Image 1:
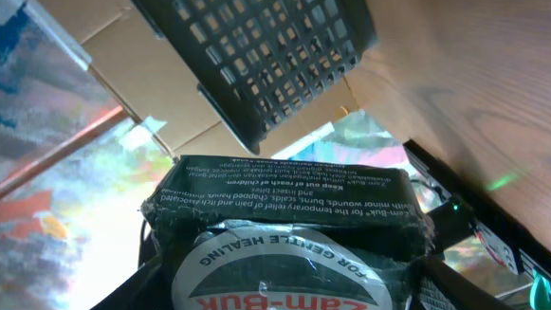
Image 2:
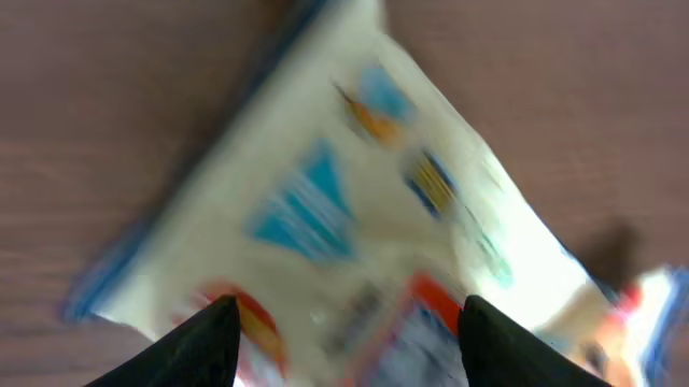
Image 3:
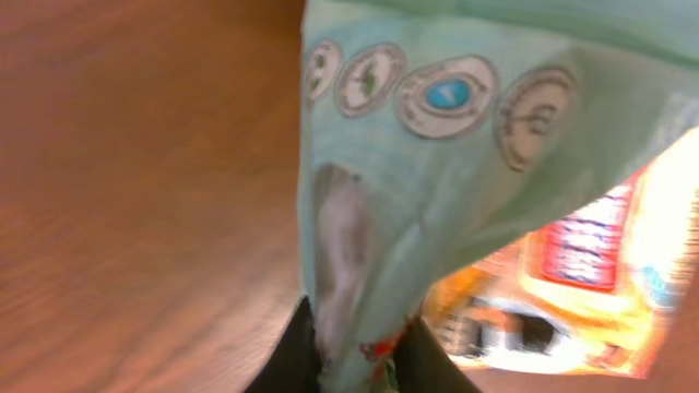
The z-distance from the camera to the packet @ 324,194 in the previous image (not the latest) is 130 mm.
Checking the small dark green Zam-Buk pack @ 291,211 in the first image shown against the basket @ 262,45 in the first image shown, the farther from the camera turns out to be the basket.
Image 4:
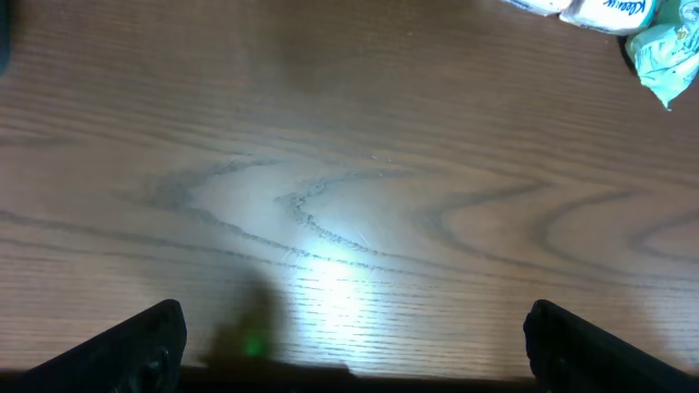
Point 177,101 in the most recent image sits 241 mm from the camera.
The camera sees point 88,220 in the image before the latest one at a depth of 211 mm.
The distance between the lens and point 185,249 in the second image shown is 124 mm.
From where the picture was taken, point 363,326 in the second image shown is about 130 mm away.
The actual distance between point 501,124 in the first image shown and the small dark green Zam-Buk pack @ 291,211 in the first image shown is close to 335 mm.
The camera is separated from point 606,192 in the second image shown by 163 mm.
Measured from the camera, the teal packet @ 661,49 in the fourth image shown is 246 mm away.
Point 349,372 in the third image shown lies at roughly 67 mm from the camera.
